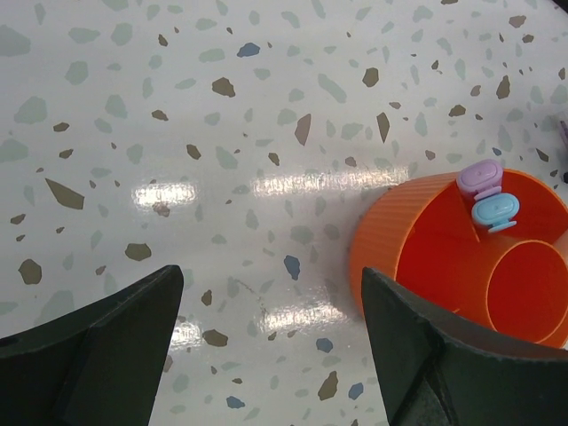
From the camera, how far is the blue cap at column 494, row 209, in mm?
~185mm
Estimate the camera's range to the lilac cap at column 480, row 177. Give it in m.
~0.185m
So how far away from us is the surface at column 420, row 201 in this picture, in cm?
~21.4cm
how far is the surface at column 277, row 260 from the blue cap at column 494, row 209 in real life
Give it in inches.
~6.4in
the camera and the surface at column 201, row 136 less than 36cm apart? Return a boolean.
True
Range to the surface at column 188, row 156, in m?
~0.274m
